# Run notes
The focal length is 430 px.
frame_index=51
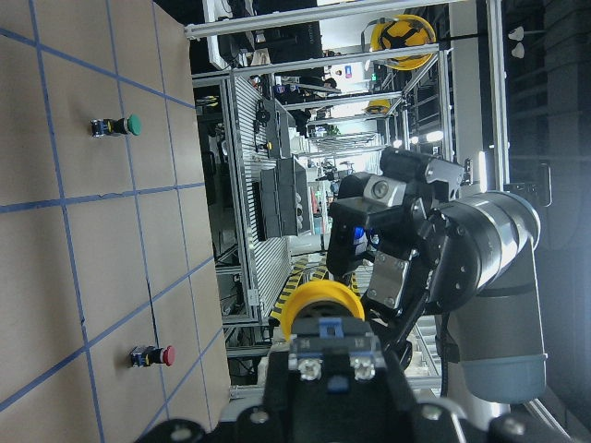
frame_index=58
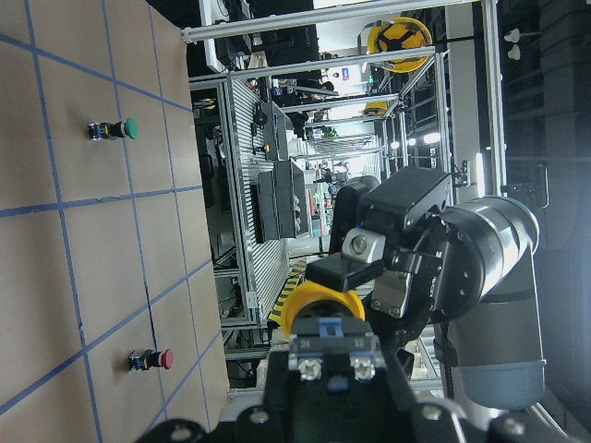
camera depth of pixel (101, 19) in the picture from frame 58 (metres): 0.855
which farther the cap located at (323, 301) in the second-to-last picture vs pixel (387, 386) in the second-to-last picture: cap located at (323, 301) in the second-to-last picture
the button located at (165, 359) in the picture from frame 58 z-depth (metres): 0.836
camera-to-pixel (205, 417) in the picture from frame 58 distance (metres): 1.233
